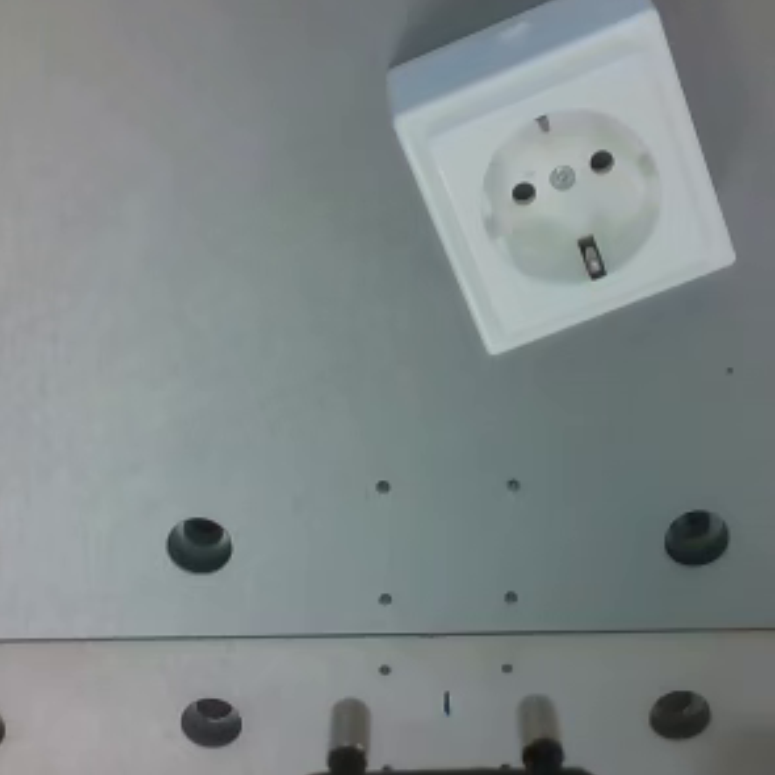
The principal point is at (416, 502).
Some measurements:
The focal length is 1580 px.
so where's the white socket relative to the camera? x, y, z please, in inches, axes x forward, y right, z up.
(13.6, 1.1, 3.2)
